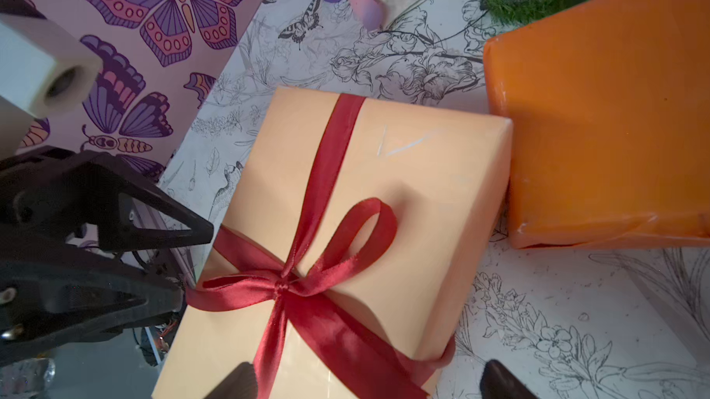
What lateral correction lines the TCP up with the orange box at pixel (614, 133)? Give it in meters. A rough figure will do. right 0.14
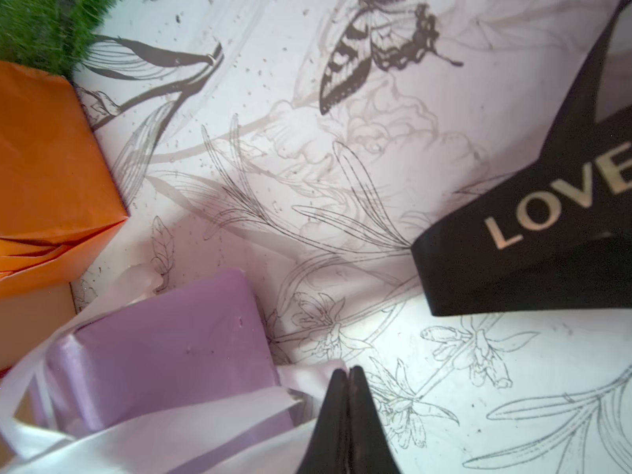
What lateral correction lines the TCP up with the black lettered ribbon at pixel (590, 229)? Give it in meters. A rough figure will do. right 0.07
